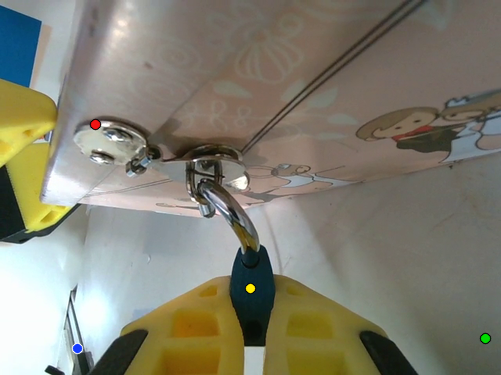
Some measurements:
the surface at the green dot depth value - 3 inches
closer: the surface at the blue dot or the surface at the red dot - The surface at the red dot
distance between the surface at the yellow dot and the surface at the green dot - 2 inches
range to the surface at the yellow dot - 3 inches
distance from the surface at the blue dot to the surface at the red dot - 21 inches
